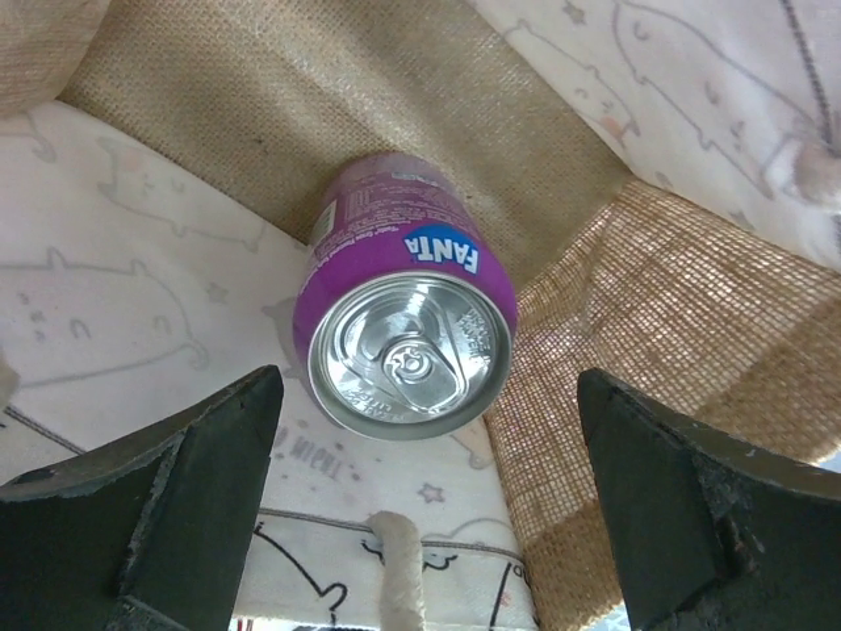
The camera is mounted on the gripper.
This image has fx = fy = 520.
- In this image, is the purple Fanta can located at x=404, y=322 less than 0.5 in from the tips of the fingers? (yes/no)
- no
